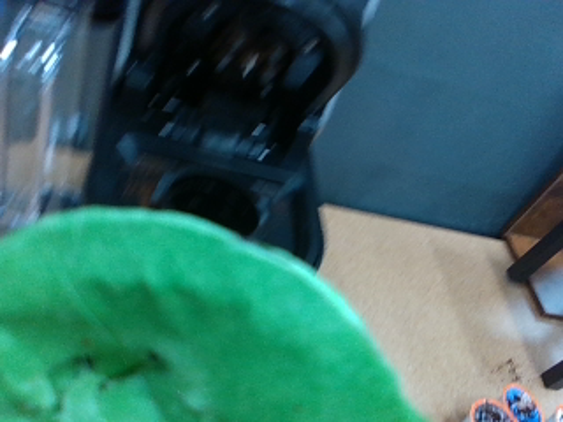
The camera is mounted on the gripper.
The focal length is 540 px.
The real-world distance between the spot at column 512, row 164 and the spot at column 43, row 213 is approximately 26 in.
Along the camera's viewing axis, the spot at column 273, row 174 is 12 in out.
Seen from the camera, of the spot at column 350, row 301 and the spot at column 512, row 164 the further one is the spot at column 512, row 164.
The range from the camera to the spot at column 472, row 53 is 26 in.
